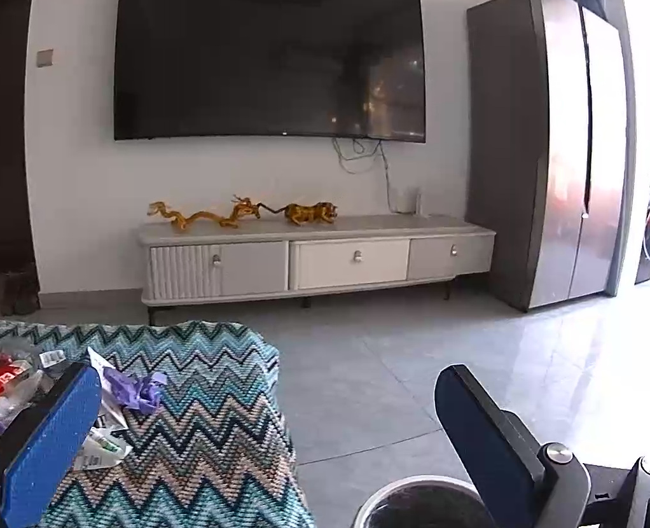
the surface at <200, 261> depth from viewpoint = 1.55 m
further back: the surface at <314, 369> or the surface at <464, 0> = the surface at <464, 0>
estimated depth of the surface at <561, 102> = 1.60 m
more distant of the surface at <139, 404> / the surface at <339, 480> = the surface at <339, 480>
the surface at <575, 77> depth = 1.60 m
